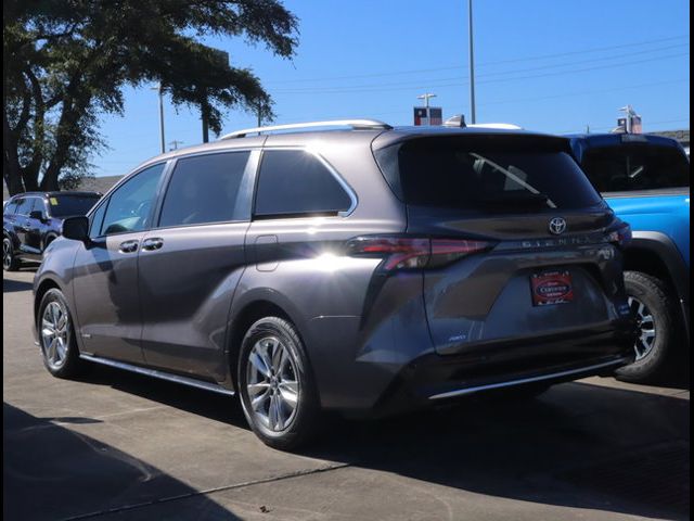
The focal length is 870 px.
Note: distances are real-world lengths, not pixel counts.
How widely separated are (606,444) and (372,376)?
63.9 inches

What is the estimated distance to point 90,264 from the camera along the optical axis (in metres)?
6.66

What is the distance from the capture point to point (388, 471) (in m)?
4.72

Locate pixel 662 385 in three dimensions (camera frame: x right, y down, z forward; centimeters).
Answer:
(236, 94, 652)

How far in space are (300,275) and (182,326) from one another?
128 cm

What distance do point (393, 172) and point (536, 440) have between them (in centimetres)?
187

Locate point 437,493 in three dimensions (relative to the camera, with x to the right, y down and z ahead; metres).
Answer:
(0.45, 1.17, 4.37)

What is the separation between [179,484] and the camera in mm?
4539

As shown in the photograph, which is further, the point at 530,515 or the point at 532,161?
the point at 532,161

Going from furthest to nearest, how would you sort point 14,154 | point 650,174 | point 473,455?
1. point 14,154
2. point 650,174
3. point 473,455

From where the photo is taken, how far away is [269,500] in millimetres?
4289

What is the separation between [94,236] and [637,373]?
429cm

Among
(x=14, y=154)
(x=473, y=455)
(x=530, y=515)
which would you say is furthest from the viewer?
(x=14, y=154)

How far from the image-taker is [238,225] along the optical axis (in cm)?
533

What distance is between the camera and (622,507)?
13.5 feet

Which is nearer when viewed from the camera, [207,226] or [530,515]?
[530,515]

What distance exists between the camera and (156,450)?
5.14 meters

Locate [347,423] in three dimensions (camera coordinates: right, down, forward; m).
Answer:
(0.00, 1.06, 5.68)

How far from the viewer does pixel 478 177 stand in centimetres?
477

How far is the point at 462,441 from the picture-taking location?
207 inches

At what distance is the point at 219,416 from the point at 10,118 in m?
32.2

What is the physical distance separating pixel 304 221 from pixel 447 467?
5.14ft

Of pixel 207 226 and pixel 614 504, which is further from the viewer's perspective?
pixel 207 226
